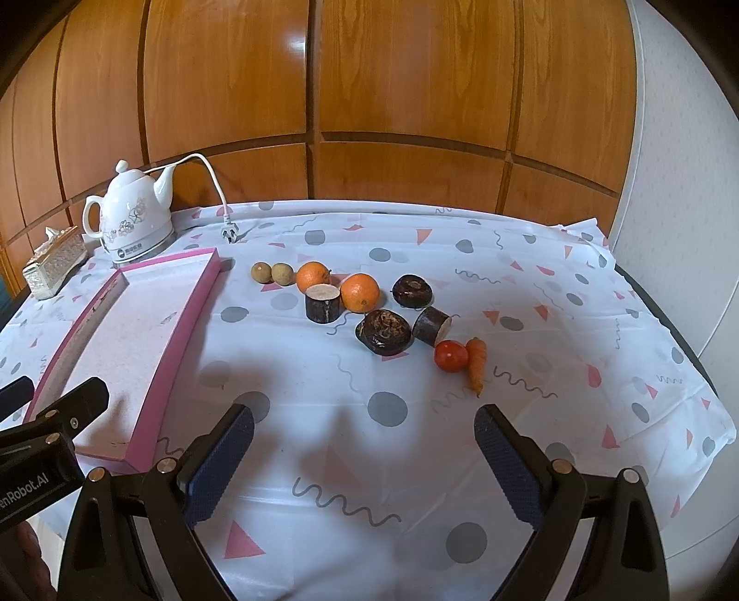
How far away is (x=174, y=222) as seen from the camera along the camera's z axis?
1.583 ft

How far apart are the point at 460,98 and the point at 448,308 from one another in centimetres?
40.7

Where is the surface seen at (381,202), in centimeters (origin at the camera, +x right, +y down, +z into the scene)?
(3.5, -23.0, 51.3)

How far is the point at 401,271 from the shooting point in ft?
1.226

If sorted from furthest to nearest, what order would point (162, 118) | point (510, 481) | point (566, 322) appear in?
point (162, 118), point (566, 322), point (510, 481)

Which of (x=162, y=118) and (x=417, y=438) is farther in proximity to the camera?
(x=162, y=118)

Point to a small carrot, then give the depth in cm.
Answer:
(476,363), 23.1 cm

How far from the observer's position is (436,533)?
13.3 cm

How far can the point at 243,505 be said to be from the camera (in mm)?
140

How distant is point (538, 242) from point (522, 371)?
1.033 feet

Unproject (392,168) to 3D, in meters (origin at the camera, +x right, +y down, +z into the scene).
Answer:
(0.055, -0.288, 0.480)

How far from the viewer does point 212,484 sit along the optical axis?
0.224 ft

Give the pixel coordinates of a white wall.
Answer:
(683, 185)

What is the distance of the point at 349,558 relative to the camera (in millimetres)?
121

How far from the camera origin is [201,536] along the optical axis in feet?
0.387

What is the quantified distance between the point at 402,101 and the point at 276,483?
562 millimetres

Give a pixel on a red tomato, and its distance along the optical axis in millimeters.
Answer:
(450, 355), 232 millimeters

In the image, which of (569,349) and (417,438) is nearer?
(417,438)

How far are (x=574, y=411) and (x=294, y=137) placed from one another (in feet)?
1.901

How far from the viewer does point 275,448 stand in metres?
0.176
